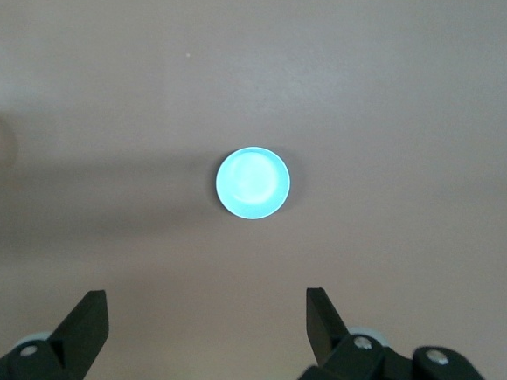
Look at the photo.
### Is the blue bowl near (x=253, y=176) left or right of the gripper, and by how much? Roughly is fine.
right by 0.06 meters

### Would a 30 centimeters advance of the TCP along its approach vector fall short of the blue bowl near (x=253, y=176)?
yep

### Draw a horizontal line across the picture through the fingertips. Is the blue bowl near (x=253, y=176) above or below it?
above

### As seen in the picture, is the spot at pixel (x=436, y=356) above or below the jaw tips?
below

